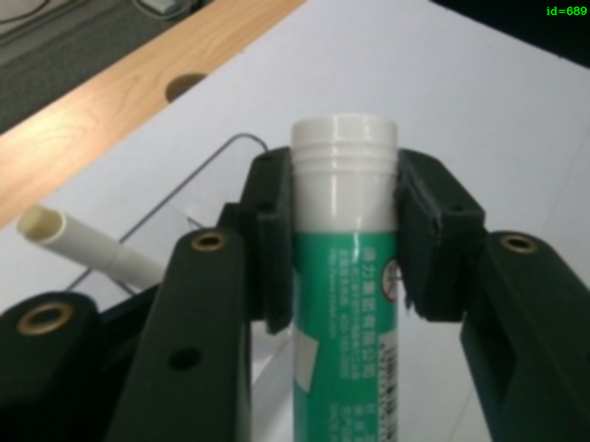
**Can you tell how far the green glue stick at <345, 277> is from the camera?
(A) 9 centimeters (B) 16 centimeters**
(A) 9 centimeters

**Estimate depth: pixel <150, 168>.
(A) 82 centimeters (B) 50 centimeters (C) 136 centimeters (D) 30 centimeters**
(D) 30 centimeters

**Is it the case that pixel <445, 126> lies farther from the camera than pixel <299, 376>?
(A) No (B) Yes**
(B) Yes

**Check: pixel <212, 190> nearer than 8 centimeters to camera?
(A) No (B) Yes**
(A) No

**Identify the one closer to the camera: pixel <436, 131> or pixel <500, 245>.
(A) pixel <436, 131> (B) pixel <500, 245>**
(B) pixel <500, 245>

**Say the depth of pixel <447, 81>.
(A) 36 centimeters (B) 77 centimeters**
(A) 36 centimeters

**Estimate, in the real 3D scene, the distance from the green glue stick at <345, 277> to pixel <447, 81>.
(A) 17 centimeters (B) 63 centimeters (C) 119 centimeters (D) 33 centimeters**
(D) 33 centimeters

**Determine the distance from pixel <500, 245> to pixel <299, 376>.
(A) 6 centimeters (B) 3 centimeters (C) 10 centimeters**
(A) 6 centimeters

